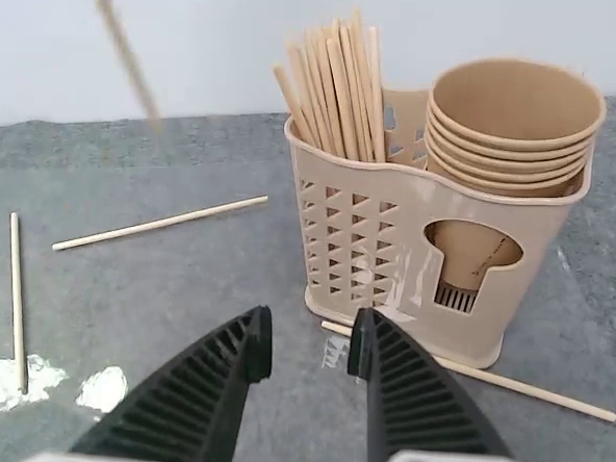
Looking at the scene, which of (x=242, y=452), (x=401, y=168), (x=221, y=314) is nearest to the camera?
(x=401, y=168)

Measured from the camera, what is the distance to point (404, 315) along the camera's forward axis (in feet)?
1.012

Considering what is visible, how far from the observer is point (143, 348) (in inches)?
13.42

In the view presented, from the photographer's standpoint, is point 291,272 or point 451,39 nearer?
point 291,272

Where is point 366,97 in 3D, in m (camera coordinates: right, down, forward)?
(0.034, -0.077, 0.272)

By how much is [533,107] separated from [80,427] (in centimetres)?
32.8

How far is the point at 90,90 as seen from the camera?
1.692ft

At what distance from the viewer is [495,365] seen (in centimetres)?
31.6

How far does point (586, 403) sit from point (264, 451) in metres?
0.204

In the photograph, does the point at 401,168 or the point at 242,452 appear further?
the point at 242,452

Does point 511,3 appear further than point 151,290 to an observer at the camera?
Yes

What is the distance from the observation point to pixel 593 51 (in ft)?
1.588

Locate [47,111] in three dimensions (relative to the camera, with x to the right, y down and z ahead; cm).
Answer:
(-29.3, -13.4, 53.3)

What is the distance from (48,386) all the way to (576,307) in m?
0.379

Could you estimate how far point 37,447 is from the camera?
0.977 feet

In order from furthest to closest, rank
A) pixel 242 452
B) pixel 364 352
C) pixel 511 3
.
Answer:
1. pixel 511 3
2. pixel 242 452
3. pixel 364 352

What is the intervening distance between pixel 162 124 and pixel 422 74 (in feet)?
0.952

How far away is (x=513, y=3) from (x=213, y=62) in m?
0.300

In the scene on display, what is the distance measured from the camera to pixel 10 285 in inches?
15.22

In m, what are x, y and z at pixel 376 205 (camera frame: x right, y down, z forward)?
(0.036, -0.013, 0.245)

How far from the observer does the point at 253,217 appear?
0.423 m

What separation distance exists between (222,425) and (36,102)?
21.68 inches

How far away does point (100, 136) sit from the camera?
519 mm
